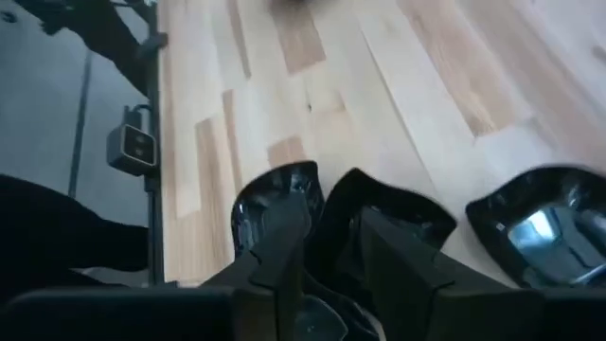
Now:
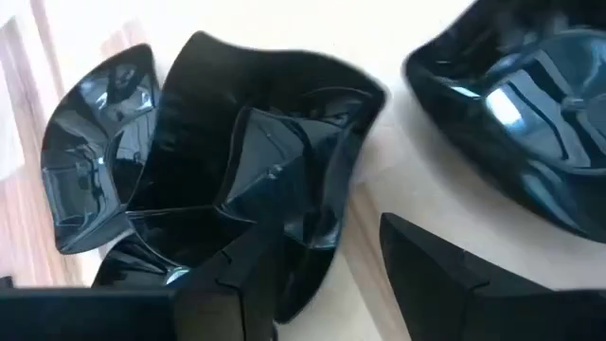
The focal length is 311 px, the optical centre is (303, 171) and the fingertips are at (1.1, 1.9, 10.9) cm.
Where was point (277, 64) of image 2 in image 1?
[398, 195]
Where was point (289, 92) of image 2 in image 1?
[403, 209]
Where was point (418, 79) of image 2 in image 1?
[474, 217]
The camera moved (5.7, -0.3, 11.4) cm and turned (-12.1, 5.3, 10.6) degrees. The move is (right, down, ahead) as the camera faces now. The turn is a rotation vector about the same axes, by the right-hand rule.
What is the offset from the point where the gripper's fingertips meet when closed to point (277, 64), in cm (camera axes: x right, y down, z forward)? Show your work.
Match in image 1: (398, 195)
Lens distortion: small
Corrected for the turn = (398, 195) rotated by (12.1, -5.3, -10.6) degrees = (365, 114)
Disparity in x = 365 − 277 = 88 px
Pixels from centre = 365 − 303 = 62 px
Depth = (focal length × move right − pixels from centre × move ahead) / disparity = (311 × 5.7 − 62 × 11.4) / 88 = (1772.7 − 706.8) / 88 = 1065.9 / 88 = 12.1 cm
Right of the camera = (x − centre x) × depth / focal length = (277 − 303) × 12.1 / 311 = -1.0 cm
Down from the camera = (y − centre y) × depth / focal length = (64 − 171) × 12.1 / 311 = -4.2 cm
Offset = (right, down, depth) − fingertips = (-1.0, -4.2, 12.1) − (1.1, 1.9, 10.9) = (-2.1, -6.1, 1.2) cm
Between the fingers? no
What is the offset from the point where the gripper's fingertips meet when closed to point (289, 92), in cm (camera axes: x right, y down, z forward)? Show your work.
Match in image 1: (403, 209)
Lens distortion: small
Corrected for the turn = (403, 209) rotated by (12.1, -5.3, -10.6) degrees = (371, 127)
Disparity in x = 371 − 289 = 82 px
Pixels from centre = 371 − 303 = 68 px
Depth = (focal length × move right − pixels from centre × move ahead) / disparity = (311 × 5.7 − 68 × 11.4) / 82 = (1772.7 − 775.2) / 82 = 997.5 / 82 = 12.2 cm
Right of the camera = (x − centre x) × depth / focal length = (289 − 303) × 12.2 / 311 = -0.5 cm
Down from the camera = (y − centre y) × depth / focal length = (92 − 171) × 12.2 / 311 = -3.1 cm
Offset = (right, down, depth) − fingertips = (-0.5, -3.1, 12.2) − (1.1, 1.9, 10.9) = (-1.6, -5.0, 1.3) cm
Between the fingers? no
